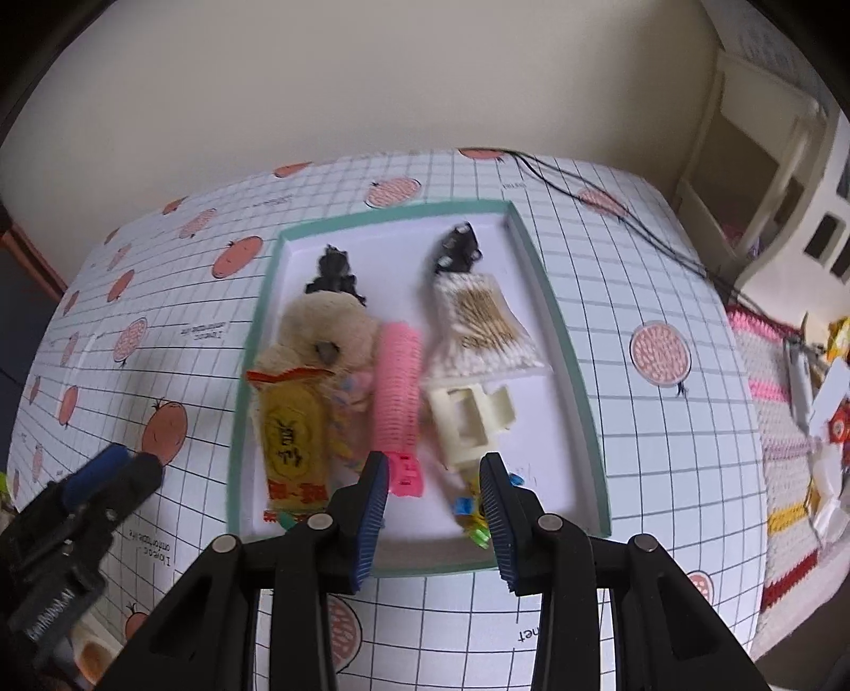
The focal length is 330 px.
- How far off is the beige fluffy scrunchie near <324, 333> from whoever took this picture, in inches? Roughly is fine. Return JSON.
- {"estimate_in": 8}
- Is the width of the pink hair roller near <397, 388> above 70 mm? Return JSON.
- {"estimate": false}
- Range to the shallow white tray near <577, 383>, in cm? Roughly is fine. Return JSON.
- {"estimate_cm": 20}
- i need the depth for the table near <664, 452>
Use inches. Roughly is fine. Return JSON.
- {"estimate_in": 8}
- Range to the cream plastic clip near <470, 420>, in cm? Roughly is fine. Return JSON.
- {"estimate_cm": 19}
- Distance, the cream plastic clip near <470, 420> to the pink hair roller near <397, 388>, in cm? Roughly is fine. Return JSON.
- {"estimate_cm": 5}
